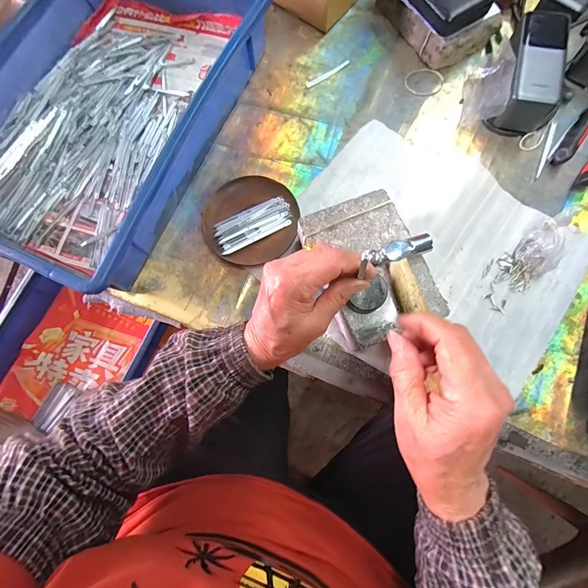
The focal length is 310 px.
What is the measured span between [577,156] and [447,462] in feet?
1.462

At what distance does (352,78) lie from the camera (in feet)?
1.413

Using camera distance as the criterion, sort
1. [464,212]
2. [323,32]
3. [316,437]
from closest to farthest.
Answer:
[464,212] → [323,32] → [316,437]

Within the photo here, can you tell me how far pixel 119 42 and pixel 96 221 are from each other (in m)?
0.276

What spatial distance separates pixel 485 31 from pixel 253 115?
1.051 feet

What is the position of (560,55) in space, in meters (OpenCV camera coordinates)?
(0.314, -0.281, 0.362)

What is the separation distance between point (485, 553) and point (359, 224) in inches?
10.63

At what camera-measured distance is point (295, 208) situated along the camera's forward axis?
14.83 inches

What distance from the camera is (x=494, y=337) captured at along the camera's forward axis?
346 millimetres

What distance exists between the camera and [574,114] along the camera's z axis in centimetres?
40.5

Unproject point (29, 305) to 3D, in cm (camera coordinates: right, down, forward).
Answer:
(-52.6, 2.2, 60.9)

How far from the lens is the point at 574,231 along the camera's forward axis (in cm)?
37.2

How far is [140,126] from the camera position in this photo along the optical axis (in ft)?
1.353

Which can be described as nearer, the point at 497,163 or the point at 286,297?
the point at 286,297

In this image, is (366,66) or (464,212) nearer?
(464,212)

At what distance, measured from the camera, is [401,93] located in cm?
42.3

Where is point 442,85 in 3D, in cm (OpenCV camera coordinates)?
(20.5, -28.7, 42.2)

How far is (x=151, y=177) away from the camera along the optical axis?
12.56 inches

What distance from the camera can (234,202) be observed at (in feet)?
1.263

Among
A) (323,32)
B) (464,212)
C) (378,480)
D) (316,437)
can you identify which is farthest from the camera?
(316,437)

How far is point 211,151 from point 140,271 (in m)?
0.185

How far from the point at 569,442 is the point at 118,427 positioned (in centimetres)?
44.0
